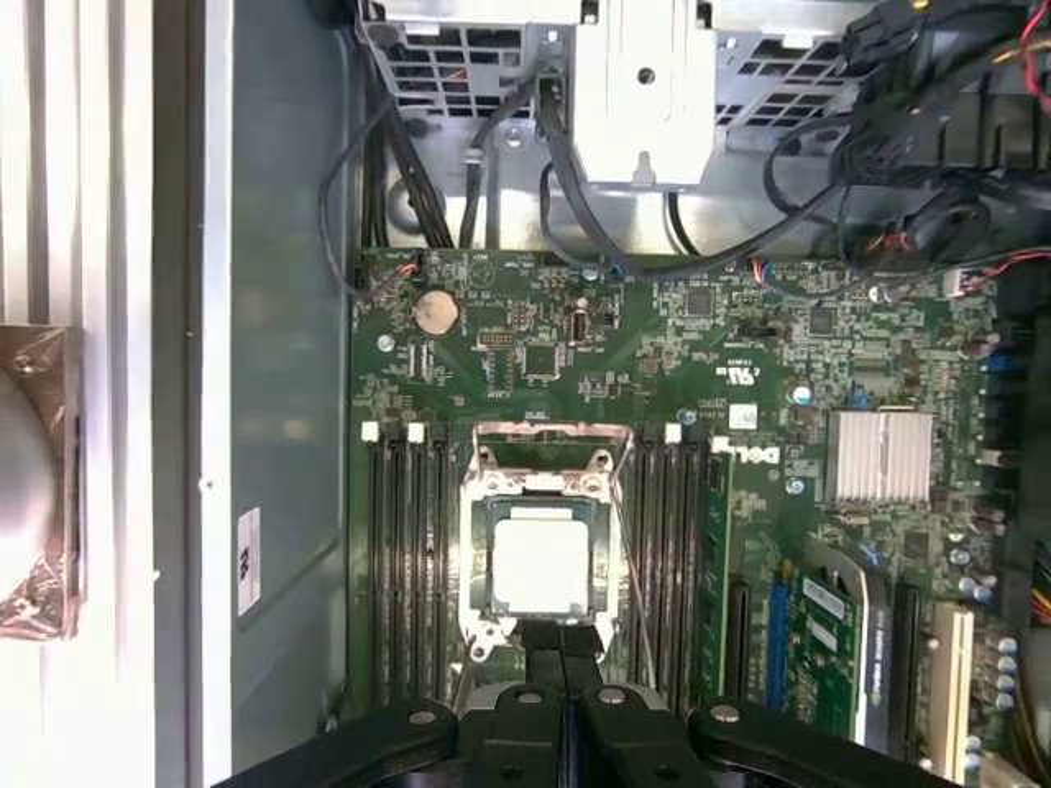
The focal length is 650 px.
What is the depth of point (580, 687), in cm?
12.4
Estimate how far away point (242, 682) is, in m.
0.195
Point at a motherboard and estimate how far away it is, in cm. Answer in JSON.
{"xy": [720, 468], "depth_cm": 28.9}
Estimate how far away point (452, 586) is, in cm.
31.2
